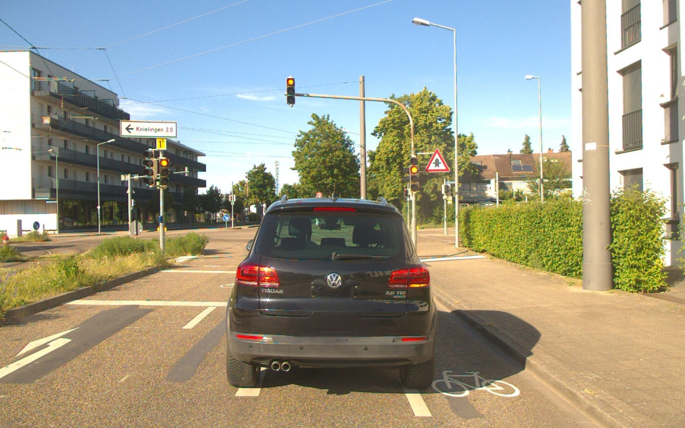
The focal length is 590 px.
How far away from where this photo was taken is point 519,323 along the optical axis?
7.82 meters

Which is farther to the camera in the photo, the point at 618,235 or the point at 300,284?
the point at 618,235

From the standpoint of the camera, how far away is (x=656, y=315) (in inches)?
316

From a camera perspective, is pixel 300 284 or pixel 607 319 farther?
pixel 607 319

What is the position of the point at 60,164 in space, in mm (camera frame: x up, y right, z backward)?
(4749, -28354, -59862)

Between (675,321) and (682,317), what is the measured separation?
0.35m

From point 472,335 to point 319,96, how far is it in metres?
13.1

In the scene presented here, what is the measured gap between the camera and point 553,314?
27.5 ft

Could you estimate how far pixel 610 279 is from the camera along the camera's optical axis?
10715 millimetres

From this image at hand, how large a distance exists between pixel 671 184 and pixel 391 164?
35.0 metres

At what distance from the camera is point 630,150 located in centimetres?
1706

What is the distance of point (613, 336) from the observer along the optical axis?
22.5ft

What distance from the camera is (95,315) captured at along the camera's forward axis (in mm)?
8772

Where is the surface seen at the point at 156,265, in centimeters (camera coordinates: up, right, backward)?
(-131, -499, -1594)

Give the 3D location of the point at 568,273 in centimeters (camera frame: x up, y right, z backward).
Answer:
(-128, 512, -1345)

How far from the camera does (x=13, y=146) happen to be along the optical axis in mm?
55561

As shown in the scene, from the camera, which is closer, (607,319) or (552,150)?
(607,319)

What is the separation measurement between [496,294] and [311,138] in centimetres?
5843

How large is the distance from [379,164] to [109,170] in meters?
34.9

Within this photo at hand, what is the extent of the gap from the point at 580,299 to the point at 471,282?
3018mm

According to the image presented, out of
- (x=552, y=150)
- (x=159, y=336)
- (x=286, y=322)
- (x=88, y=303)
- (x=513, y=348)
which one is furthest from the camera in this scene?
(x=552, y=150)

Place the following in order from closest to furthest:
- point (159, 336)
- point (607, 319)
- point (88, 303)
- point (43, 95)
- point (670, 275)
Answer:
point (159, 336) < point (607, 319) < point (88, 303) < point (670, 275) < point (43, 95)

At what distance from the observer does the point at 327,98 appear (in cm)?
1964
